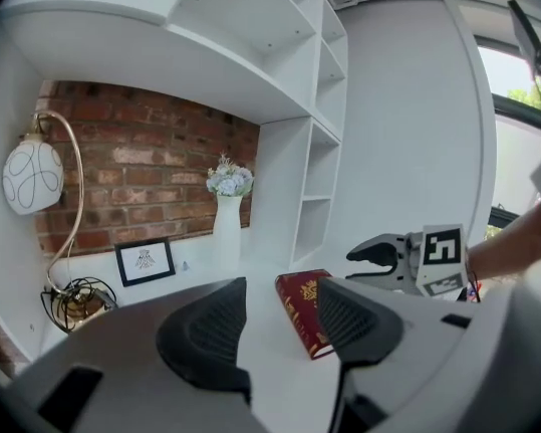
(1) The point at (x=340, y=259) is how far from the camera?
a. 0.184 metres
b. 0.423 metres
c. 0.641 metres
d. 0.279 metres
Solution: c
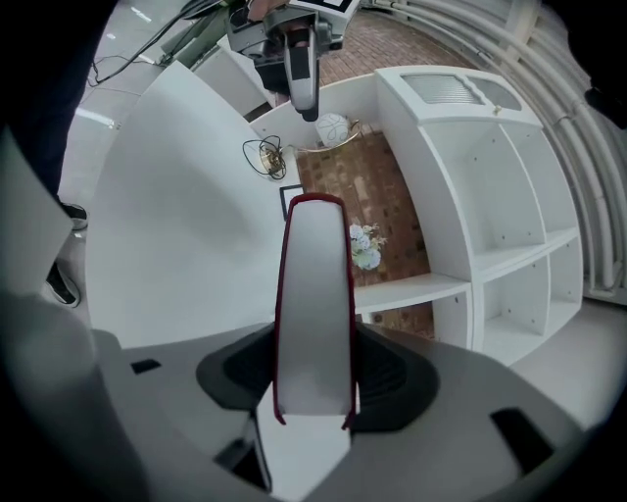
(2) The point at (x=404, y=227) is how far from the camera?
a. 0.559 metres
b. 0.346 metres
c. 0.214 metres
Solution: a
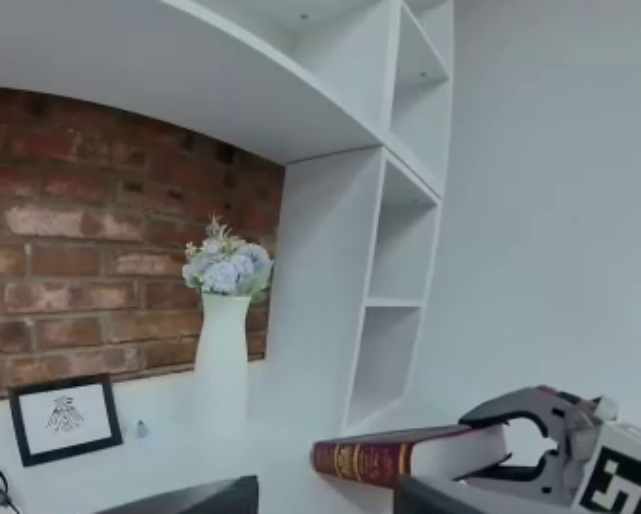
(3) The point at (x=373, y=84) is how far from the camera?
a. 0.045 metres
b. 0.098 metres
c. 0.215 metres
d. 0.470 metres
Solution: d
